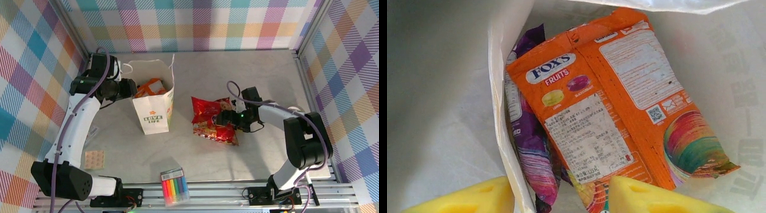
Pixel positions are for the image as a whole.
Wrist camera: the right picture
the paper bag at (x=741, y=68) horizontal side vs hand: right
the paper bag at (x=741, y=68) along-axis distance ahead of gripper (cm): 10
